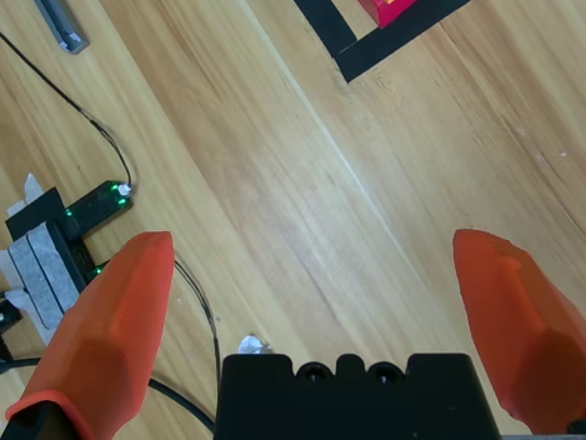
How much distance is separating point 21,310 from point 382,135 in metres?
0.314

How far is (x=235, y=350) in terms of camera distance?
349 mm

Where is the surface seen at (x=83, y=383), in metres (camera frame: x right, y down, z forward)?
(-0.040, 0.031, 0.092)

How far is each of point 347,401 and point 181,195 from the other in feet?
0.971

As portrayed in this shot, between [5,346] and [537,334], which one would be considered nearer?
[537,334]

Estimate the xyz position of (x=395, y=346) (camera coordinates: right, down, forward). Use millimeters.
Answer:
(68, 84, 322)

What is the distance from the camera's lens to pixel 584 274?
0.293 meters

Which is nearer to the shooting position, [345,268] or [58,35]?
[345,268]

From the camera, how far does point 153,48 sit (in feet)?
1.164

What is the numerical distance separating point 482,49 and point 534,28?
0.031 metres

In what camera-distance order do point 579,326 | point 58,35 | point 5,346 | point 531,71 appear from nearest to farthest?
point 579,326, point 531,71, point 58,35, point 5,346

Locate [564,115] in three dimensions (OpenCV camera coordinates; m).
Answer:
(0.163, -0.063, 0.292)

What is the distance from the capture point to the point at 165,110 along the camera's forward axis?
1.163ft

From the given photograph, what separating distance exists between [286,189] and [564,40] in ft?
0.634

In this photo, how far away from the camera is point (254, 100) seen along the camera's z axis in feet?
1.109

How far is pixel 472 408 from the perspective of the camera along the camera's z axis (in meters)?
0.075

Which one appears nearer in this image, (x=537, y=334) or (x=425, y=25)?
(x=537, y=334)

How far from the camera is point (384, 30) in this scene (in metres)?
0.315

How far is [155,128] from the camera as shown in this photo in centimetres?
35.7

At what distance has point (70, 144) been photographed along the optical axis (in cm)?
37.5

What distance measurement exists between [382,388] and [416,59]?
0.274 meters

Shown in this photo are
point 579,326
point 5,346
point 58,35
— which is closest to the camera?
point 579,326

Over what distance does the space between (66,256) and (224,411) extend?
1.057ft
